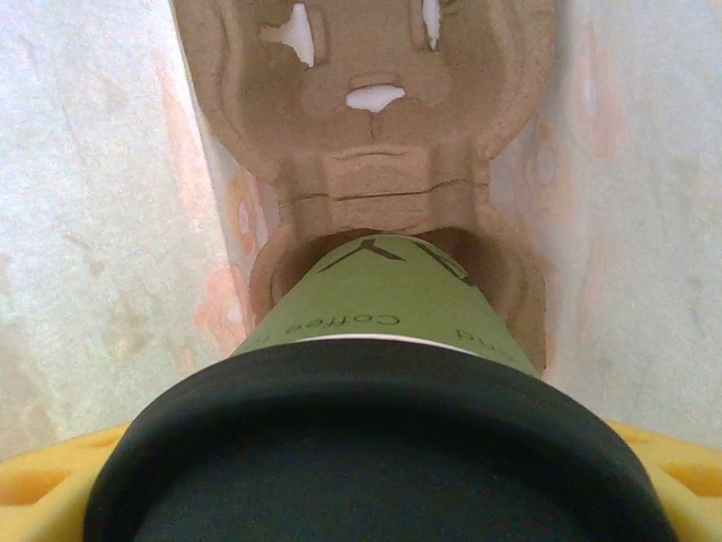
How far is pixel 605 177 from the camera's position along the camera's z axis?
0.177 m

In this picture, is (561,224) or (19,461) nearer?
(19,461)

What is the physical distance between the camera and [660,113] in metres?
0.166

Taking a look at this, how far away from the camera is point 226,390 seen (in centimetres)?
5.9

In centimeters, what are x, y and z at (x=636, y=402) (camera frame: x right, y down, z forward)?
(13.7, 6.3, 21.4)

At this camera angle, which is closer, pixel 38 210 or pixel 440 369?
pixel 440 369

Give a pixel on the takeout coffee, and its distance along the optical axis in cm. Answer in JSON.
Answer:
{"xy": [389, 299], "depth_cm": 8.8}

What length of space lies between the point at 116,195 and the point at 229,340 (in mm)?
81

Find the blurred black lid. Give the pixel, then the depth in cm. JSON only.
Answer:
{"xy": [372, 452], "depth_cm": 5.5}

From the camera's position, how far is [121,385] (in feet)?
0.747

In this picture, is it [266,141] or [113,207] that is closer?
[266,141]

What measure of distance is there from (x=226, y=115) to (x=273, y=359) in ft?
0.391

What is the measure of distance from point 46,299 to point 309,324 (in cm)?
19.2

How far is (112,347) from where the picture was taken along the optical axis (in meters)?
0.219

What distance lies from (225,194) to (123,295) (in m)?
0.073

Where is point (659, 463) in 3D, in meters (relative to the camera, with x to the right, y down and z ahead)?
(0.048, 0.030, 0.069)

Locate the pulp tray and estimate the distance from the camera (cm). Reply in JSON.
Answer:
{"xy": [372, 123], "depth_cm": 16.4}

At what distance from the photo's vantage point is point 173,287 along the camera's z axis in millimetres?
204

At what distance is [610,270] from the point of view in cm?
19.1

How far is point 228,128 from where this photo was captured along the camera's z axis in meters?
0.156
